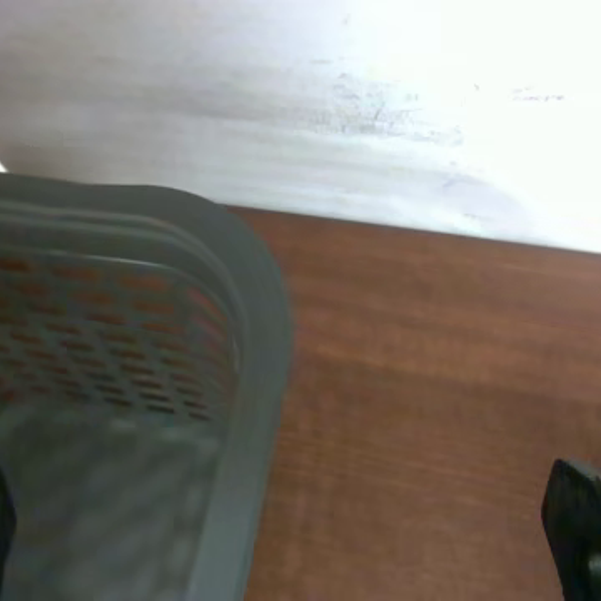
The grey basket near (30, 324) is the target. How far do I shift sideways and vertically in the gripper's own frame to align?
To line the gripper up with the grey basket near (30, 324) in its own frame, it should move 6.0 inches left and 3.3 inches down.
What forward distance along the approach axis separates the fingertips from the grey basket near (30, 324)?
Along the tool axis, the grey basket sits beyond the tool tip by 8.6 inches.
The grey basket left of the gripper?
yes
